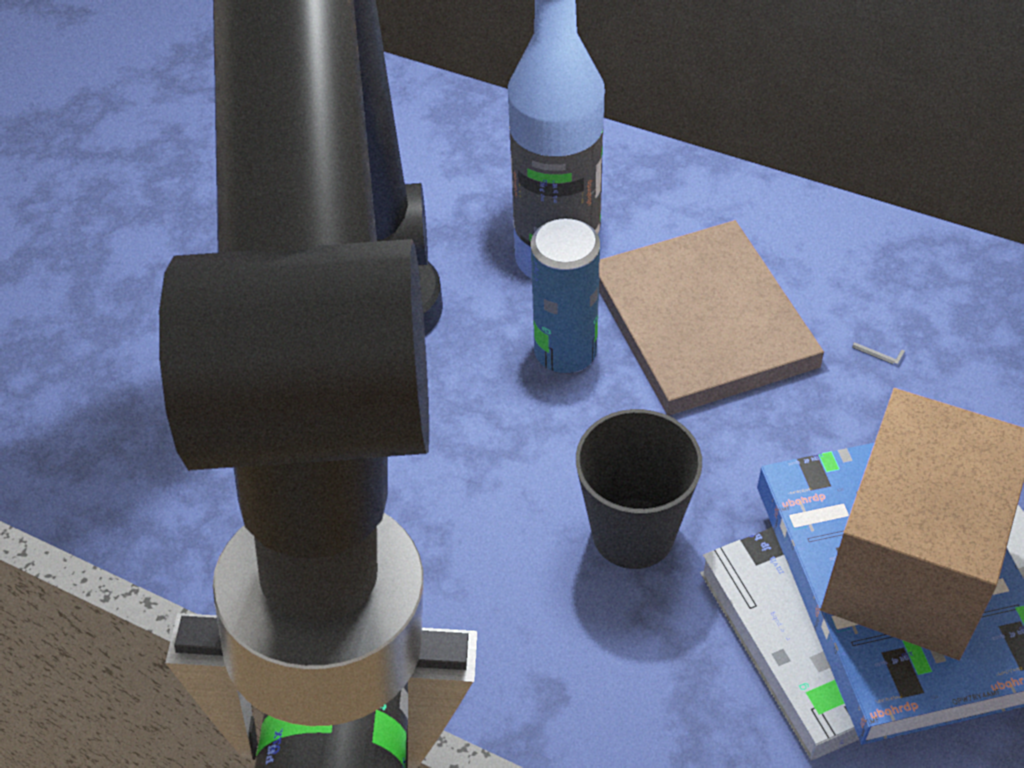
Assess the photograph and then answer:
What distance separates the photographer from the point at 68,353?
1144mm

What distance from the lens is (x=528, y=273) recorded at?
1178 millimetres

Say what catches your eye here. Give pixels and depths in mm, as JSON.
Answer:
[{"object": "box", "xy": [705, 317], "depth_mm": 1117}]

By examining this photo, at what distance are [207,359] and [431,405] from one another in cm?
72.0

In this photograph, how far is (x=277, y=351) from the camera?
0.377 m

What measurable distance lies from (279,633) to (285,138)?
0.175 meters

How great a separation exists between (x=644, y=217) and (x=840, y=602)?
458 millimetres

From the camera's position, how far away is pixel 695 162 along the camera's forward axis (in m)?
1.265

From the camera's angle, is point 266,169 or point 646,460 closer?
point 266,169

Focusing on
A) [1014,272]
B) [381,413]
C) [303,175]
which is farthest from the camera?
[1014,272]

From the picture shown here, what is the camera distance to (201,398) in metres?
0.379

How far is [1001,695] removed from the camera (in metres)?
0.864

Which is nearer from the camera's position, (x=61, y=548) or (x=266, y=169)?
(x=266, y=169)

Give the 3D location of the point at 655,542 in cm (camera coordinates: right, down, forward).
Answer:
(10.3, 11.3, 95.7)

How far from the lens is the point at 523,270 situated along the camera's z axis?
3.877 feet

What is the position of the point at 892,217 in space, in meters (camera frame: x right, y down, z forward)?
(0.344, -0.151, 1.212)

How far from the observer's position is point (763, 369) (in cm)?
108.0

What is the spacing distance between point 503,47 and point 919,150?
545 mm
